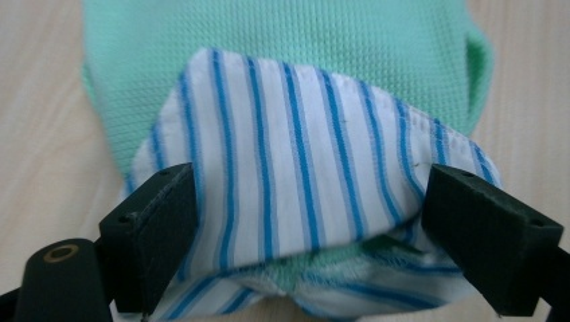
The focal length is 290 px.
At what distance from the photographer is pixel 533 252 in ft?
0.201

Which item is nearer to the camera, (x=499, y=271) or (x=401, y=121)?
(x=499, y=271)

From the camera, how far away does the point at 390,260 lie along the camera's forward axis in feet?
0.306

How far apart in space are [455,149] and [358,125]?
0.034 meters

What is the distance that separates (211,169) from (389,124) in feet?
0.200

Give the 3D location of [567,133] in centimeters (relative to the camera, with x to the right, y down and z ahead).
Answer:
(13.9, -1.4, 14.3)

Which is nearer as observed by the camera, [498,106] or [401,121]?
[401,121]

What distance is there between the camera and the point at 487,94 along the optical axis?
0.474 ft

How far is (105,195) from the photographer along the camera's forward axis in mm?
125

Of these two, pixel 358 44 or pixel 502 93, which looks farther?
pixel 502 93

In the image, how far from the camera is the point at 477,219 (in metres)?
0.073

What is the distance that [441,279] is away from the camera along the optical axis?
0.091m

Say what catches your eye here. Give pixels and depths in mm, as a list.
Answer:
- striped cloth (296, 154): 94 mm
- green cloth (282, 40): 107 mm

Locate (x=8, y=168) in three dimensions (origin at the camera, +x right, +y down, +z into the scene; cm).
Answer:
(-12.0, 0.3, 12.6)

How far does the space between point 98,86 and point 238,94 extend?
52 mm

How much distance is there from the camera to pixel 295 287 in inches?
3.58

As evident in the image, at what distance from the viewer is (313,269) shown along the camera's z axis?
9.1cm
